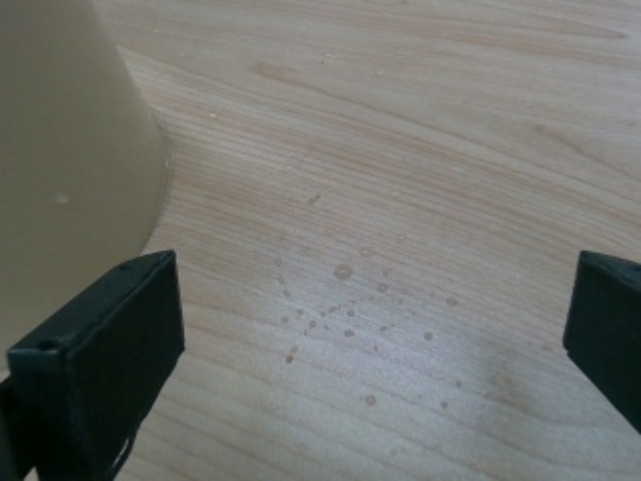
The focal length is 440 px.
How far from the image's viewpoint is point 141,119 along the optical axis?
0.153 m

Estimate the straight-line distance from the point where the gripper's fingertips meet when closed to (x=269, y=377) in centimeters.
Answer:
4.8

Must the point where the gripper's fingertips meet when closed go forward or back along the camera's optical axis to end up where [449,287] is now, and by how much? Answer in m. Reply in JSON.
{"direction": "forward", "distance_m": 0.023}

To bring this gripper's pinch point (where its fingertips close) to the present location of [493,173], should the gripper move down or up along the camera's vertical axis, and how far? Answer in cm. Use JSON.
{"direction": "up", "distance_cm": 3.0}

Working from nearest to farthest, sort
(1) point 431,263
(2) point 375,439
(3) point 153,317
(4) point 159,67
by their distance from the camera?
(3) point 153,317 < (2) point 375,439 < (1) point 431,263 < (4) point 159,67

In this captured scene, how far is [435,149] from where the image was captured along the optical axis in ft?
0.521

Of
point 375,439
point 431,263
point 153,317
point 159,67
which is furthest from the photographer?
point 159,67

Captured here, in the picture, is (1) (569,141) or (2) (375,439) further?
(1) (569,141)

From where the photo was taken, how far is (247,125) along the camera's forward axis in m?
0.174

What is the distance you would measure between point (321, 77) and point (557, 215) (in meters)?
0.106

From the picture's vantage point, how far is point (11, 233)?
0.110m

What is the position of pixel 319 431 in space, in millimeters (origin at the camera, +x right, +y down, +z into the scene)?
(0, 54, 122)

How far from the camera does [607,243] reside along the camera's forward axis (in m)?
0.135

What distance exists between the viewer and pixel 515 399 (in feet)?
0.390

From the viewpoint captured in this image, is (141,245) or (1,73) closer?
(1,73)

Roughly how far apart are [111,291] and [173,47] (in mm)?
162

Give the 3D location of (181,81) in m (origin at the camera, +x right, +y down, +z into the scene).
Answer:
(-0.060, -0.069, 0.190)

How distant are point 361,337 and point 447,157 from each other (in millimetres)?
73

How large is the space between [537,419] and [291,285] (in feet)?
0.266

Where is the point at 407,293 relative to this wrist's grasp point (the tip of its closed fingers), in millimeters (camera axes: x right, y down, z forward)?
(15, 10, 24)

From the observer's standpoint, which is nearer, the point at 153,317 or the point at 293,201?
the point at 153,317

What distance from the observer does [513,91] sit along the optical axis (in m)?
0.166

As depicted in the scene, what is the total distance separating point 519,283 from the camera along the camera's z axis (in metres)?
0.133

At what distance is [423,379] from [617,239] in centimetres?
7.8

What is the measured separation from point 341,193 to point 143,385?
0.097 meters

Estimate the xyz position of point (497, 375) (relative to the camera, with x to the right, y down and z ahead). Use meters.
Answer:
(0.051, 0.039, 0.122)

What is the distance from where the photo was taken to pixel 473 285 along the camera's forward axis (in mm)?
135
